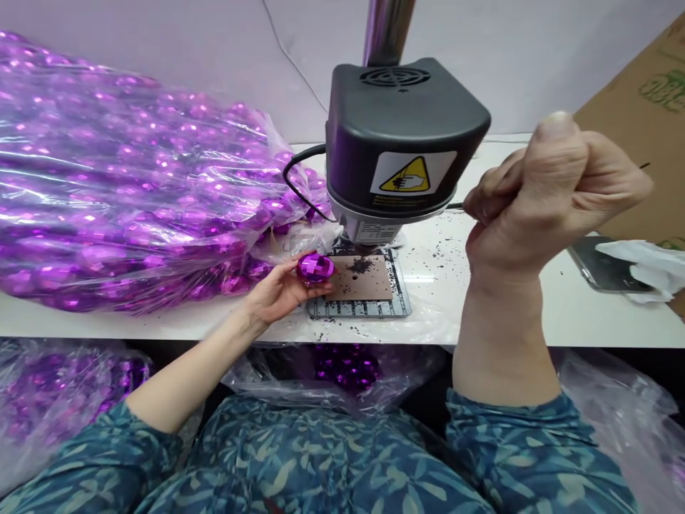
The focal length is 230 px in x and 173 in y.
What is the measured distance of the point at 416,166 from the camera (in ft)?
0.411

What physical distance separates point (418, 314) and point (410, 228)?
0.812ft

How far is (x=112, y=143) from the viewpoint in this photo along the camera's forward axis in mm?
334

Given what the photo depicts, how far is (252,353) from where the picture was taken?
1.459 feet

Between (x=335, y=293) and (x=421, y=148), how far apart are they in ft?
1.027

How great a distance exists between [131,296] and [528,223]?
16.58 inches

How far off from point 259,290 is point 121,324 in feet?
1.068

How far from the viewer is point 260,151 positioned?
41.3 cm

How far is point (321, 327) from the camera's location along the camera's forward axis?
1.262ft

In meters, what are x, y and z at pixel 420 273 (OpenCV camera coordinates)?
(0.146, 0.043, 0.462)

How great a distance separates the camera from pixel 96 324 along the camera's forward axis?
354 mm

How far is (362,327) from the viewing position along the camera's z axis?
1.277 ft

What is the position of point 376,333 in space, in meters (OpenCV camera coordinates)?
(0.053, 0.168, 0.386)

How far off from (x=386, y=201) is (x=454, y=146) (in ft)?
0.151

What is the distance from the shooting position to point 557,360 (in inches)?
19.25

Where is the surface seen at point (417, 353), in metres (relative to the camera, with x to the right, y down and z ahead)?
(0.181, 0.319, 0.595)

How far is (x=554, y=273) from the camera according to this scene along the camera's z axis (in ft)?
1.603

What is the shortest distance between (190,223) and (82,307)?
21.2 centimetres
